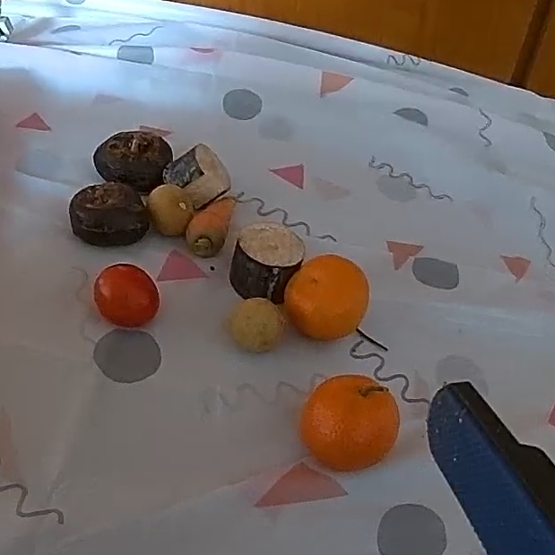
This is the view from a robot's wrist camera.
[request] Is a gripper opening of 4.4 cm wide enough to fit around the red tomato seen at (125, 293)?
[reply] yes
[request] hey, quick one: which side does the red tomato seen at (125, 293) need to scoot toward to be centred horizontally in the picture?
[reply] right
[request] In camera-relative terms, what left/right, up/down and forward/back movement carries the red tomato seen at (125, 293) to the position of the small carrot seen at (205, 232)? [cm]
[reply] 3.7 cm right; 2.7 cm up; 4.8 cm forward
